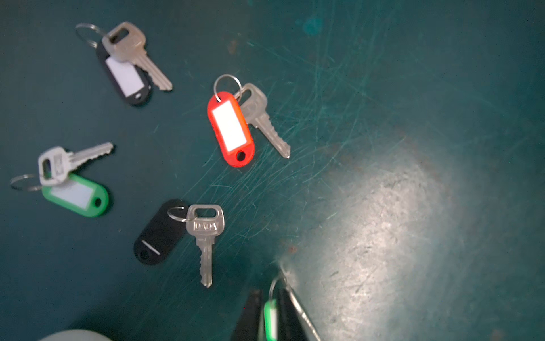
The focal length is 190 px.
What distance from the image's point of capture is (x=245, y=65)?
12.7 centimetres

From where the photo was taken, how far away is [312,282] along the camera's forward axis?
127 mm

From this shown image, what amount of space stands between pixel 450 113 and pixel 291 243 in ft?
0.427

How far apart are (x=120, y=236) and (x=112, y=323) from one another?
0.057 meters

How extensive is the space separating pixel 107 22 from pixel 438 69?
222 millimetres

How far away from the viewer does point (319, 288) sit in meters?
0.127

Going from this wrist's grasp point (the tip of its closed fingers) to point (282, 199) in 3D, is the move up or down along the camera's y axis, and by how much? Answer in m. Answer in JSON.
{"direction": "up", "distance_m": 0.039}

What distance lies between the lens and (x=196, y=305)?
130mm

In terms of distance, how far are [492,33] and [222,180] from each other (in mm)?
194

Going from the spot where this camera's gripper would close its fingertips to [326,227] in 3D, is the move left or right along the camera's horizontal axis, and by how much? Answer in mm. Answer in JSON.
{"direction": "right", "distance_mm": 38}

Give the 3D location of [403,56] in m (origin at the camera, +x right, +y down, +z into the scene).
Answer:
(0.087, -0.076, 0.123)

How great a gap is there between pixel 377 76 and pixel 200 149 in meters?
0.125

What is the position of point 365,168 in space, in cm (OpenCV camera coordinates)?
(6.3, -0.8, 12.5)

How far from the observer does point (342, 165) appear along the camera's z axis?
126 millimetres

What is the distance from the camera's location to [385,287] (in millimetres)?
126

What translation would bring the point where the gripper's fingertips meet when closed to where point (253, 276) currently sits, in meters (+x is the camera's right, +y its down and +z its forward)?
(-0.011, 0.009, 0.033)

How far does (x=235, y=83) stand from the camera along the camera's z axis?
12.7 centimetres

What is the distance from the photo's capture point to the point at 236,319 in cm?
12.9

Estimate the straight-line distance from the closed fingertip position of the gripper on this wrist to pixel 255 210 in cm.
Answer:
4.6

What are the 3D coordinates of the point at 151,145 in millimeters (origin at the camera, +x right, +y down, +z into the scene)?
(-80, -23, 130)

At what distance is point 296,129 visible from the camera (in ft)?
0.415

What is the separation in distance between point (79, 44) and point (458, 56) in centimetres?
25.2
